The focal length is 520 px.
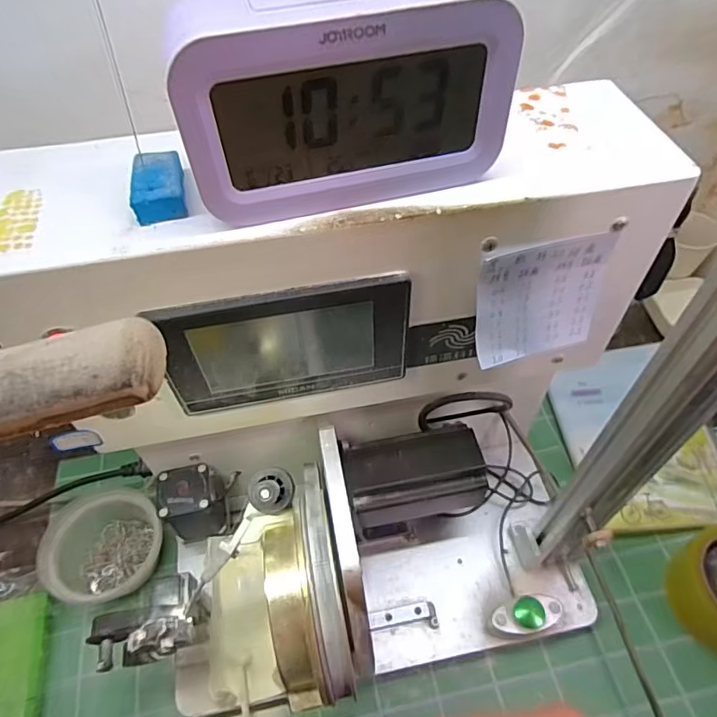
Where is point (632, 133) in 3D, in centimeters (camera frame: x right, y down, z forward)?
(14.3, -11.7, 27.3)

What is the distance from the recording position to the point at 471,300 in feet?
0.95

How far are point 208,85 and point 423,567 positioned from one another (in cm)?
40.4

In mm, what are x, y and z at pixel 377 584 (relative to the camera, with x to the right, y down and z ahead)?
(17, 196, 443)

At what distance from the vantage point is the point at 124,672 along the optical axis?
1.401 ft

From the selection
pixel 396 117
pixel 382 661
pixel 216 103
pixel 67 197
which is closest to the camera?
pixel 216 103

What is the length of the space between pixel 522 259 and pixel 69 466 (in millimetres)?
511

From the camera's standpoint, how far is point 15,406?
0.14 metres

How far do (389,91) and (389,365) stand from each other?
0.15 meters

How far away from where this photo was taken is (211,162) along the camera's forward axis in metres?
0.21

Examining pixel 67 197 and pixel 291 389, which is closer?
pixel 67 197

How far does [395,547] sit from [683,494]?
285 mm

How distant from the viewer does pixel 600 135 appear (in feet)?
0.90

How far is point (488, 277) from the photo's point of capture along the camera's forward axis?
27.9cm

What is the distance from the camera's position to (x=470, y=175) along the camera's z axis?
0.25 m

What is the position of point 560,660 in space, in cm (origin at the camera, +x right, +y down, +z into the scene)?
(16.9, 25.3, 42.4)

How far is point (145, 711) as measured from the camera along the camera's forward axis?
0.41 metres

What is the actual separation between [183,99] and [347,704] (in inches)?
17.21

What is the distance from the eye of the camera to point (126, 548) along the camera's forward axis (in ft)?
1.55

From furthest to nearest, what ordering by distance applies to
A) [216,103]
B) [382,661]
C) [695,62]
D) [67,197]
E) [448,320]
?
[695,62]
[382,661]
[448,320]
[67,197]
[216,103]

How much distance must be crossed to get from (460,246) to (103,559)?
429 mm

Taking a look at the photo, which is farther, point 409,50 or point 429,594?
point 429,594

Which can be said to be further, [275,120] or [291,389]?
[291,389]
